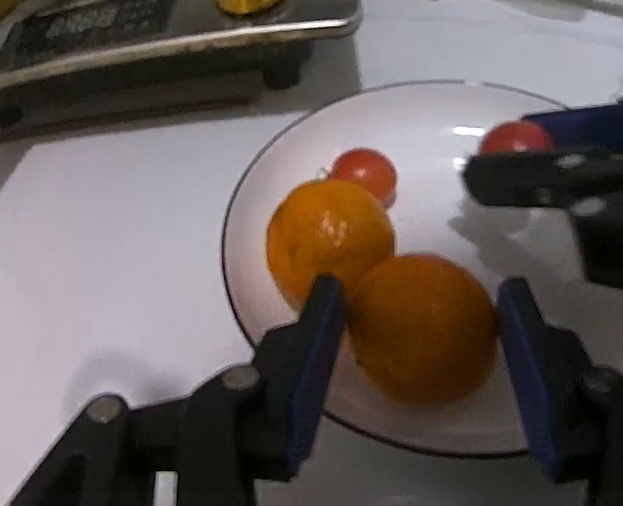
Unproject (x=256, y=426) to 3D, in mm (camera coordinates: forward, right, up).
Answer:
(78, -11, -30)

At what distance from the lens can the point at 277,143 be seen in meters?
0.195

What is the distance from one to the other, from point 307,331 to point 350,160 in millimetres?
100

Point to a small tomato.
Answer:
(367, 173)

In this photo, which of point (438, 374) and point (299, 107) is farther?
point (299, 107)

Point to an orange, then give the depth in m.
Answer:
(425, 330), 0.108 m

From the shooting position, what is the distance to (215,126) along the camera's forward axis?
26.6cm

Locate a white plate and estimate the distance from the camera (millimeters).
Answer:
(538, 256), 171 millimeters

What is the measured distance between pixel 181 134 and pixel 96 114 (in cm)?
7.4

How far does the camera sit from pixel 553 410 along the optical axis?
2.71 inches

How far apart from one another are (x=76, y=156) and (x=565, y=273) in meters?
0.275

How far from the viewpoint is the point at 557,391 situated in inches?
2.83

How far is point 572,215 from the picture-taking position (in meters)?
0.089

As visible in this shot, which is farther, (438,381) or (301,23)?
(301,23)

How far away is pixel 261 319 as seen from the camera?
0.146 metres

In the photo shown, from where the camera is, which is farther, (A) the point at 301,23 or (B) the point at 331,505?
(A) the point at 301,23

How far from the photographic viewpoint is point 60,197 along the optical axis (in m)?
0.241

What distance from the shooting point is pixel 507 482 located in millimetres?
126

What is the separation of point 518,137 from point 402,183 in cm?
6.6

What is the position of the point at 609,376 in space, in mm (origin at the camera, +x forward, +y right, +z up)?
(70, 51, -25)
